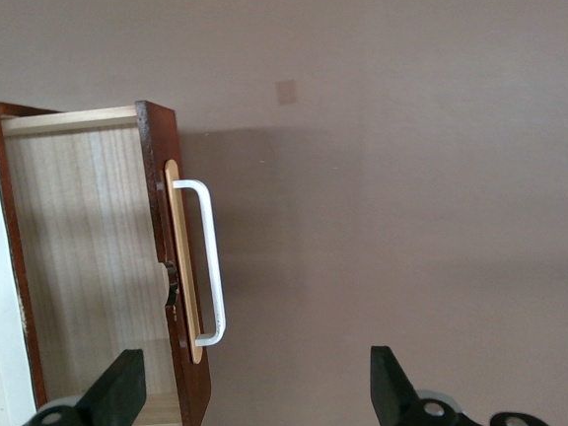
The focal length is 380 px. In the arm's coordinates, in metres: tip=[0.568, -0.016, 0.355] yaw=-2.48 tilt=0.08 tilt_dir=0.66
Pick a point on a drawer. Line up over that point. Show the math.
Drawer: pixel (84, 266)
Where the gripper would land: (294, 208)
Error right in the picture ≈ -0.208 m
Error up in the picture ≈ -0.039 m
Picture right, in the arm's axes = (cos(yaw), sin(yaw)) = (cos(-2.48), sin(-2.48)) = (-0.789, -0.614)
Picture up, in the arm's axes = (-sin(yaw), cos(yaw)) = (0.614, -0.789)
Move = error right · picture right + error up · picture up = -0.208 · (-0.789, -0.614) + (-0.039) · (0.614, -0.789) = (0.140, 0.158) m
Goal = tip + move = (0.568, -0.016) + (0.140, 0.158) = (0.708, 0.142) m
Length of the move = √(0.140² + 0.158²) = 0.211 m
Already lined up (within 0.02 m)? 0.211 ≥ 0.02, so no
